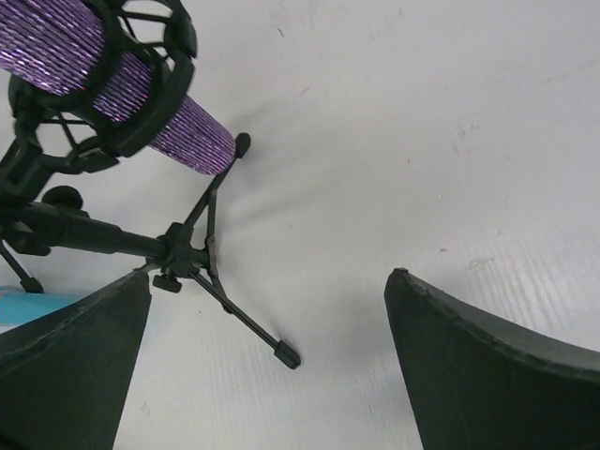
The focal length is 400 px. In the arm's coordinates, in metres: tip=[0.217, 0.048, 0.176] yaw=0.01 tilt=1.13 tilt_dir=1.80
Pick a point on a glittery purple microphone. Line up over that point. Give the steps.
Glittery purple microphone: pixel (39, 37)
Going straight down, the gripper lands at: (357, 291)
Offset right in the image ≈ -0.063 m
Offset up in the image ≈ 0.083 m
Image right, in the arm's axes = (cos(yaw), sin(yaw)) = (cos(0.01), sin(0.01)) = (1.000, 0.010)
Image up, in the arm's axes = (-sin(yaw), cos(yaw)) = (-0.010, 1.000)
Move = offset right × image right + offset up × image up = -0.063 × (1.000, 0.010) + 0.083 × (-0.010, 1.000) = (-0.064, 0.082) m
New position = tip + move = (0.217, 0.048) + (-0.064, 0.082) = (0.153, 0.130) m
Length of the move = √((-0.064)² + 0.082²) = 0.104 m
Already lined up (within 0.02 m)? 0.104 ≥ 0.02, so no
